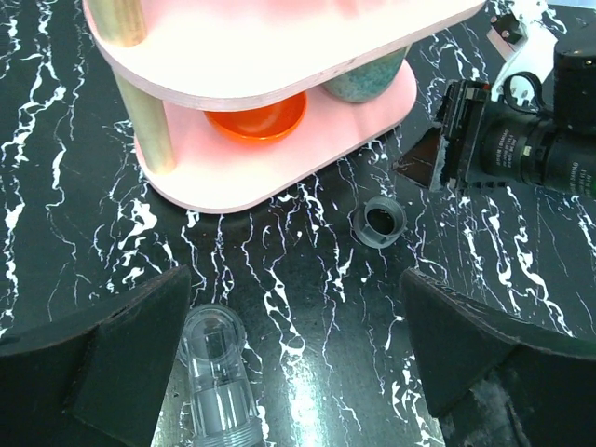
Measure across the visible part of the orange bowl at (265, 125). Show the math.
True size ~ 9.1 cm
Opposite edges: (218, 130), (304, 114)
Size in the image = sqrt((304 - 218)**2 + (130 - 114)**2) = 87 px
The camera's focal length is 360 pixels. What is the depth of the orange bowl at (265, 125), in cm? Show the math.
Depth = focal length * true size / size in the image = 360 * 9.1 / 87 = 37.7 cm
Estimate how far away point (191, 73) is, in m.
0.240
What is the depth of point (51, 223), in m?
0.373
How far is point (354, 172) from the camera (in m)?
0.470
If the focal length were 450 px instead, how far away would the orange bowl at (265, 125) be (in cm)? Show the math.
Depth = focal length * true size / size in the image = 450 * 9.1 / 87 = 47.1 cm
